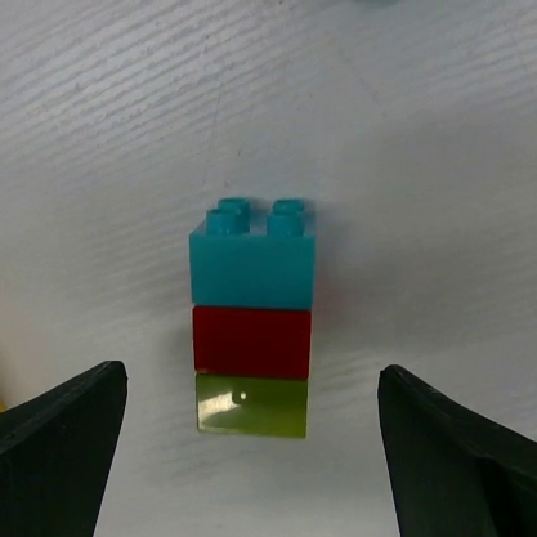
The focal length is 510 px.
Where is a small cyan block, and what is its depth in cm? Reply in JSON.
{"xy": [250, 251], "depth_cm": 12.6}
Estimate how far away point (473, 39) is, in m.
0.131
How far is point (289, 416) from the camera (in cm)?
14.2
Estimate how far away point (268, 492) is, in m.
0.191
